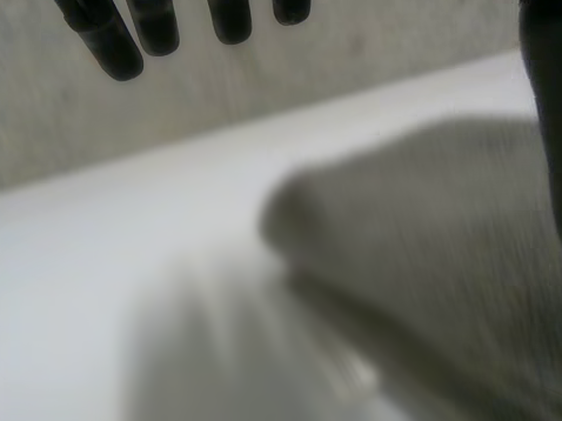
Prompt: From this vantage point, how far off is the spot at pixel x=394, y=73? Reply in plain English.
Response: Roughly 73.7 cm.

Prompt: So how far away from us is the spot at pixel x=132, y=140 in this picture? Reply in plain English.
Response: I'd say 65.1 cm.

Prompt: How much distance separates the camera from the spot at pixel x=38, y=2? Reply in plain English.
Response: About 56.3 cm from the camera.

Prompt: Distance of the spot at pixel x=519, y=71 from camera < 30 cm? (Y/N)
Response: N

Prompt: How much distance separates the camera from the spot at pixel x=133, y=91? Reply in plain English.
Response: That's 62.9 cm.

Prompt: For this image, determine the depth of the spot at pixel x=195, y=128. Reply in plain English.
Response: Estimated at 67.3 cm.

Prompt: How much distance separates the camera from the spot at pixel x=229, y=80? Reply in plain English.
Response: About 66.4 cm.

